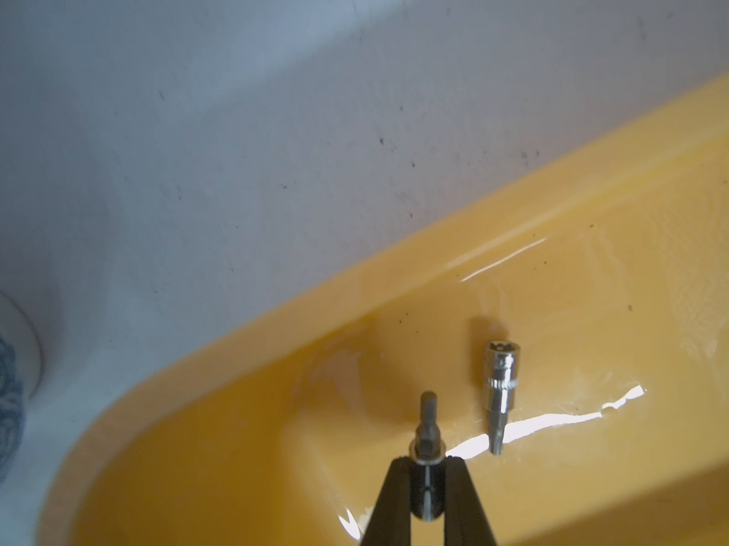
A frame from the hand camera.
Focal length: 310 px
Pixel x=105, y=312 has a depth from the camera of 12 cm.
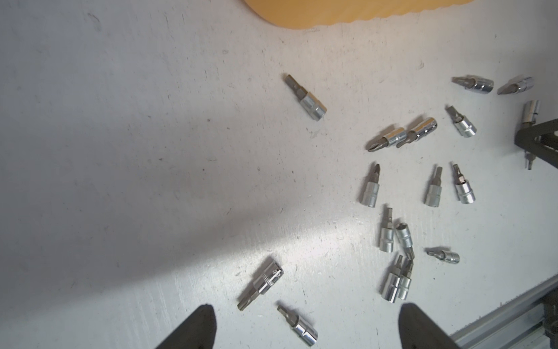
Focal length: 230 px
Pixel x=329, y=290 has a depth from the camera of 18 cm.
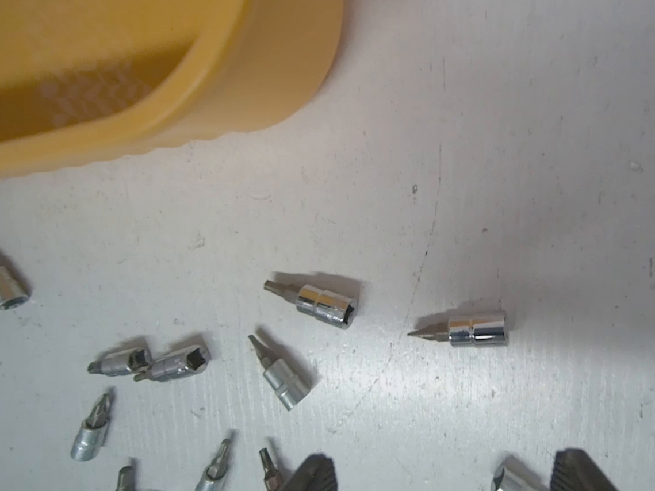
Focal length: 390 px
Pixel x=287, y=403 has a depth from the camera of 16 cm.
